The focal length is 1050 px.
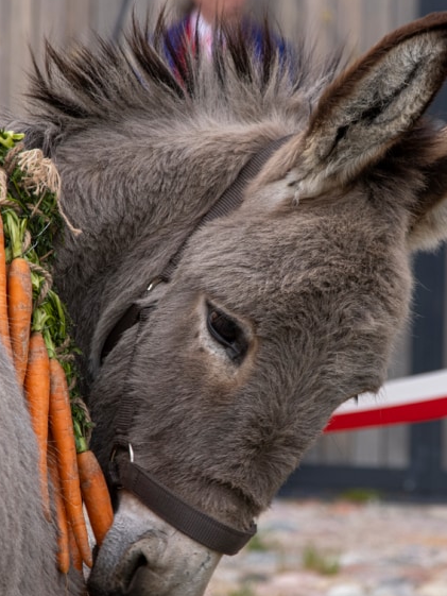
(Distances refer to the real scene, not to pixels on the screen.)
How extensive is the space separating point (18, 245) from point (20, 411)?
16.0 inches

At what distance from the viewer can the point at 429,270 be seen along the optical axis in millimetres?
7420

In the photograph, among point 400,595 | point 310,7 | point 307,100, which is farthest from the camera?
point 310,7

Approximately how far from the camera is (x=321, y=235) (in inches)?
90.3

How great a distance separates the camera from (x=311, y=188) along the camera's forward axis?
7.58ft

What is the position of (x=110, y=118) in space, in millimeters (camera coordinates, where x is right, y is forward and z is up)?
(-275, 2583, 438)

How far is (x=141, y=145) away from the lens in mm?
2517

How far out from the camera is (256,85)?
8.71 feet

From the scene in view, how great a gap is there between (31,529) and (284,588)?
389cm

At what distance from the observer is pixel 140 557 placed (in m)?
2.24

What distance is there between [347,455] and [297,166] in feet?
17.8

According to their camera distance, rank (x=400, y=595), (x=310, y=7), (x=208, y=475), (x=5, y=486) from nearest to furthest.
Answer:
1. (x=5, y=486)
2. (x=208, y=475)
3. (x=400, y=595)
4. (x=310, y=7)

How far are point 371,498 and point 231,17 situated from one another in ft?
17.3

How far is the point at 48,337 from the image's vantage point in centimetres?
227

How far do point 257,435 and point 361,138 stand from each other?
67cm

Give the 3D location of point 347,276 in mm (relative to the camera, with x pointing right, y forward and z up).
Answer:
(267, 2260, 46)

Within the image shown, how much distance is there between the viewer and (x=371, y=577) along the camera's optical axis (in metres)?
5.83

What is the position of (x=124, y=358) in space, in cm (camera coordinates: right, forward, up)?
(-22, 238, -14)

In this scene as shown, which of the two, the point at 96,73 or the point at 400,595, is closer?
the point at 96,73

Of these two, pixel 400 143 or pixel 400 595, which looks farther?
pixel 400 595

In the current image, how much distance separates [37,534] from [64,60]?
1.19 metres

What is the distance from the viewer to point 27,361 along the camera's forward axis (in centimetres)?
220

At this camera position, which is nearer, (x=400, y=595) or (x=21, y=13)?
(x=400, y=595)
